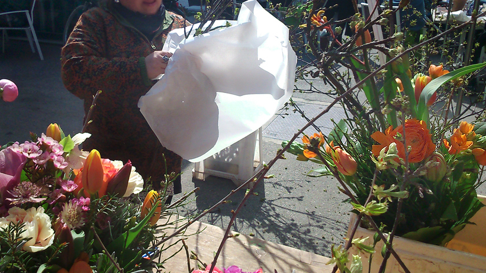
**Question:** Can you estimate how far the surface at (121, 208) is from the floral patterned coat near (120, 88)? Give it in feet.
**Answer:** About 2.2 feet apart.

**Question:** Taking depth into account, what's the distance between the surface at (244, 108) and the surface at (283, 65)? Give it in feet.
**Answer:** 0.4 feet or so.

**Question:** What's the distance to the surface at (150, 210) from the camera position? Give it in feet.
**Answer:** About 3.5 feet.

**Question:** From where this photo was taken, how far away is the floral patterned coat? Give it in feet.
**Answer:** 5.5 feet.

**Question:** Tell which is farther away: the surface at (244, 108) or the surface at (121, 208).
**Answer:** The surface at (244, 108), by depth.

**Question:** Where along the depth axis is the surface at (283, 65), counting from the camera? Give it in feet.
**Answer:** The surface at (283, 65) sits about 4.0 feet away.

